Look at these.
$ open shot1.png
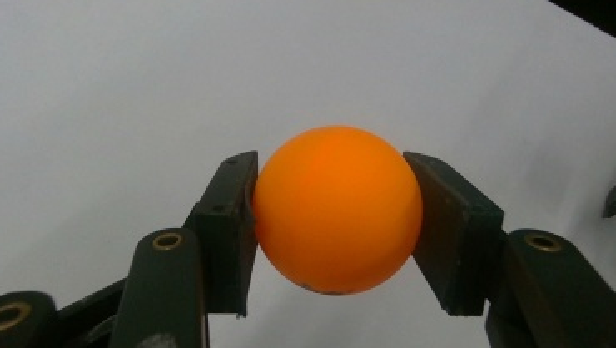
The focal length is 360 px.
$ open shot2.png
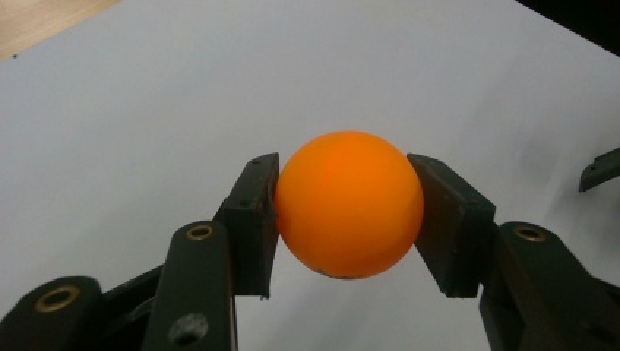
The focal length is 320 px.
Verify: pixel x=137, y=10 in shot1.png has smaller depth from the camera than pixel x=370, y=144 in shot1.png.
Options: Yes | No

No

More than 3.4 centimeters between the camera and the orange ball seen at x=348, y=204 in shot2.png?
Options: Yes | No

Yes

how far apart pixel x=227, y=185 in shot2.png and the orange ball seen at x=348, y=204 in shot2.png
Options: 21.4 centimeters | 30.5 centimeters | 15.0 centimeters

15.0 centimeters

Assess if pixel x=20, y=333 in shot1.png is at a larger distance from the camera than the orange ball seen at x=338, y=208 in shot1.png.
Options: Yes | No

No

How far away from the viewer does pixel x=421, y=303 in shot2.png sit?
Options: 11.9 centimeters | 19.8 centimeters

19.8 centimeters

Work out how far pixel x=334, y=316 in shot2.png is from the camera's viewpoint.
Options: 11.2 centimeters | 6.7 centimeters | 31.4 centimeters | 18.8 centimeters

18.8 centimeters

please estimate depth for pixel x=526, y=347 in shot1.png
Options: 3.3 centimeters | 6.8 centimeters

6.8 centimeters

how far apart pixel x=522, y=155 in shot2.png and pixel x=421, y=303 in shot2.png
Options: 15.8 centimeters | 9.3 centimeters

15.8 centimeters

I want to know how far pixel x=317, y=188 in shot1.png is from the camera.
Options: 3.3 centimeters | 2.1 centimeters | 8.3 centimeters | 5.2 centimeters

8.3 centimeters

